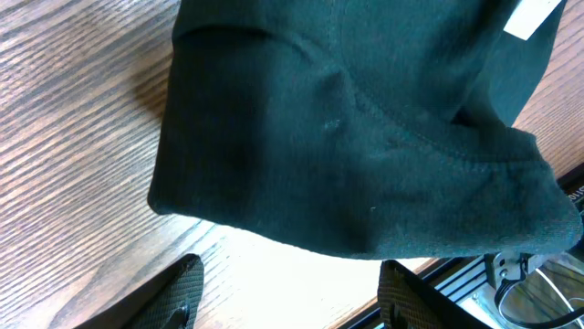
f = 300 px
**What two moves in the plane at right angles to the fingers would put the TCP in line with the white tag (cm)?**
10.9 cm to the right; 7.4 cm up.

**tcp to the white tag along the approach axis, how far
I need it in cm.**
Around 7.7 cm.

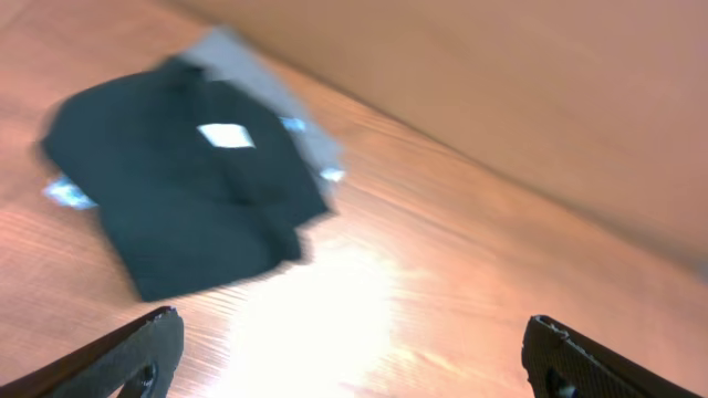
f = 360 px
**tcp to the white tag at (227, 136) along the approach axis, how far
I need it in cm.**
Around 26.9 cm.

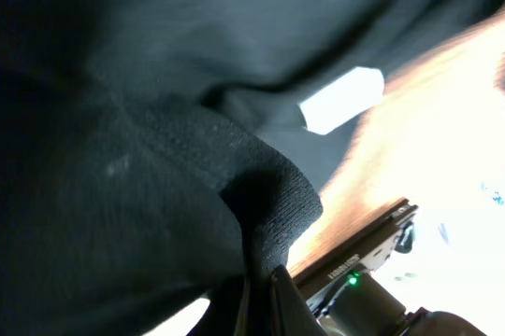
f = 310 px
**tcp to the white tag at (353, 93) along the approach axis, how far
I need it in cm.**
Around 14.8 cm.

